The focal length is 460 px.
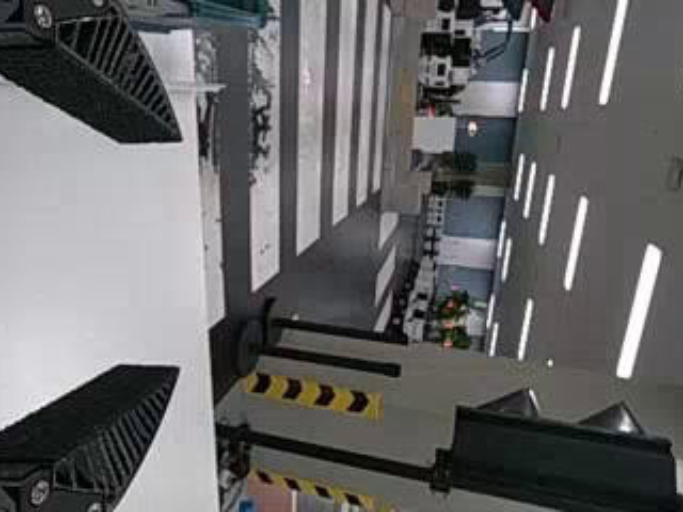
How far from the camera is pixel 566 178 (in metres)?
7.059

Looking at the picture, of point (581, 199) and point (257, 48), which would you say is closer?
point (257, 48)

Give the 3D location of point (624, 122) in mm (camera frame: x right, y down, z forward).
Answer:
(2946, -1393, 4770)

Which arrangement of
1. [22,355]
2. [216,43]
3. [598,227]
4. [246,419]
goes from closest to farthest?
[22,355]
[216,43]
[246,419]
[598,227]

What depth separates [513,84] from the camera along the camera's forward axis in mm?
13047

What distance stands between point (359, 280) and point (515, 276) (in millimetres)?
5974

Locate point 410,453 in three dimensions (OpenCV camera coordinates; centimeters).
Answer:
(37.6, 106.9, 250.1)

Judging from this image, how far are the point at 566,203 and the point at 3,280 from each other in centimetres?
749.0

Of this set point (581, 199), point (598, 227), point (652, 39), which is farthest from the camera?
point (581, 199)

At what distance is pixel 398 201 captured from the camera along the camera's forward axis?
667.1cm

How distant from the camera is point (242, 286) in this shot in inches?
99.21

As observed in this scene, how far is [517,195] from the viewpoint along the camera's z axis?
1164.3 centimetres

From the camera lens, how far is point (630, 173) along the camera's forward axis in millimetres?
4423

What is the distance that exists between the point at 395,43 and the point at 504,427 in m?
5.704

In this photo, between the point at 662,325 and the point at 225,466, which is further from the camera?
the point at 662,325

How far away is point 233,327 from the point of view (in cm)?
248.5

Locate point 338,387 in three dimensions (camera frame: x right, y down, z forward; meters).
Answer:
(-0.017, 0.728, 2.571)

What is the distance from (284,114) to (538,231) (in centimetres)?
695.7

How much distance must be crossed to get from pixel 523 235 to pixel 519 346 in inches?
98.17

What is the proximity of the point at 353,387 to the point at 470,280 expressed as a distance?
40.592 ft

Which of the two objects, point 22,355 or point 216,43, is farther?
point 216,43

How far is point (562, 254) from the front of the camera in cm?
667.0

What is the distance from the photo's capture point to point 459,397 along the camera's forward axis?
2.567 m
